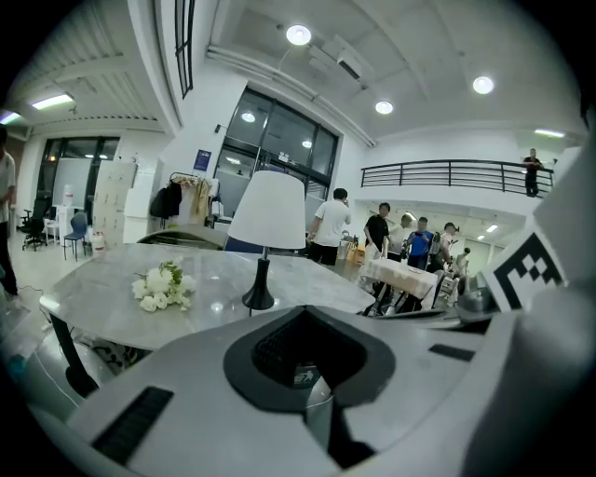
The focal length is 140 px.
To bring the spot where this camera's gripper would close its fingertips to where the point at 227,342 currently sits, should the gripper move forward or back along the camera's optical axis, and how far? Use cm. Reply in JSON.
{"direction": "back", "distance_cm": 5.4}

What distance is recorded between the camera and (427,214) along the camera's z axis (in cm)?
365.5

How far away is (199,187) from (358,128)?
517.1 cm

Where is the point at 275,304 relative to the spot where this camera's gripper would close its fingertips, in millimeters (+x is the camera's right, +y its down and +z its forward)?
(-89, 155, 303)

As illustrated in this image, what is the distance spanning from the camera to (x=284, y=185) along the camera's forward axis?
0.316 m

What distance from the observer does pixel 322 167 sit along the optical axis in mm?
4411

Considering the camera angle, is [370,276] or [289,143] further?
[289,143]

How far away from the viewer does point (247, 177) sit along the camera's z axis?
3.253 metres

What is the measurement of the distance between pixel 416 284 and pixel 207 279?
1.497 m

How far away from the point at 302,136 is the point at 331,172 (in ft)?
5.067

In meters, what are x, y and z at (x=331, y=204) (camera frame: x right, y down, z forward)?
(0.448, -0.500, 2.060)

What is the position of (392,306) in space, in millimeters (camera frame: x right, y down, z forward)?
(1448, 1101, 1879)

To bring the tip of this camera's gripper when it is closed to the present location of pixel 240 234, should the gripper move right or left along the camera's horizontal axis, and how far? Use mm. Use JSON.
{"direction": "left", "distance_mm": 140}

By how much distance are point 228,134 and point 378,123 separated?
4.787 meters

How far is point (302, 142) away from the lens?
3.877 m

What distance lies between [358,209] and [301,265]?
4.820m

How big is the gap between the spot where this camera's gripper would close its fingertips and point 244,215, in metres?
0.257

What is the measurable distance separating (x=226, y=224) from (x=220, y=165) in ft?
4.947

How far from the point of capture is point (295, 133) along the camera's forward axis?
371.6 centimetres

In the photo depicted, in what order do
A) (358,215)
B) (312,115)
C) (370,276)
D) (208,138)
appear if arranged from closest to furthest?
1. (370,276)
2. (208,138)
3. (312,115)
4. (358,215)

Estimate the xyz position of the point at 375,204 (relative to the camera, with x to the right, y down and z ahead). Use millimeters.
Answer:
(2806, -1256, 4882)

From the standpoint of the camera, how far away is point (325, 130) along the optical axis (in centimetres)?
420.8

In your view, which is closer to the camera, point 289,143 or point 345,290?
point 345,290

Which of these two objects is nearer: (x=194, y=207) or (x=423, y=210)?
(x=194, y=207)

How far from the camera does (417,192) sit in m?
3.340

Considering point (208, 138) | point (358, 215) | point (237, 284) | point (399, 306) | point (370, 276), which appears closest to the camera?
point (237, 284)

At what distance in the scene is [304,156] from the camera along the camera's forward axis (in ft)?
13.159
